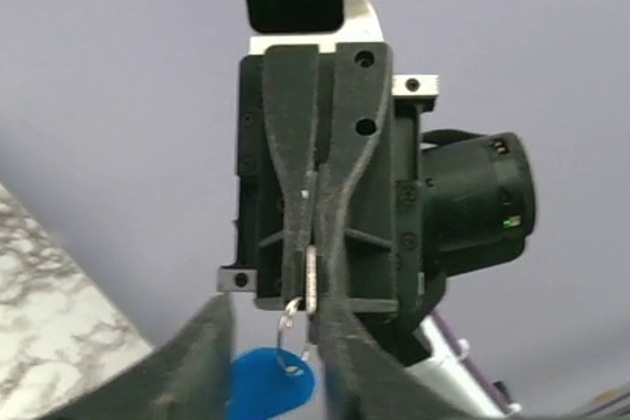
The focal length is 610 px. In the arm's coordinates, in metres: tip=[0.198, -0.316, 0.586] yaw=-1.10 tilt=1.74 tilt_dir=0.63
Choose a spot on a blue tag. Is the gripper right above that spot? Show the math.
Blue tag: pixel (264, 392)
Going straight down, the gripper lands: below the image
Gap right in the image ≈ 0.010 m
Gap up in the image ≈ -0.009 m (measured in the arm's xy plane; from this camera angle, the point appears above the landing spot)
Image right, in the arm's axes = (cos(yaw), sin(yaw)) = (cos(-1.10), sin(-1.10)) = (0.454, -0.891)
Image up, in the arm's axes = (-sin(yaw), cos(yaw)) = (0.891, 0.454)
Move = gap right × image right + gap up × image up = 0.010 × (0.454, -0.891) + (-0.009) × (0.891, 0.454) = (-0.003, -0.013) m
Target = tip + move = (0.198, -0.316) + (-0.003, -0.013) = (0.195, -0.329) m
Length of the move = √((-0.003)² + (-0.013)²) = 0.013 m
Lined up (within 0.02 m)? 0.013 < 0.02, so yes
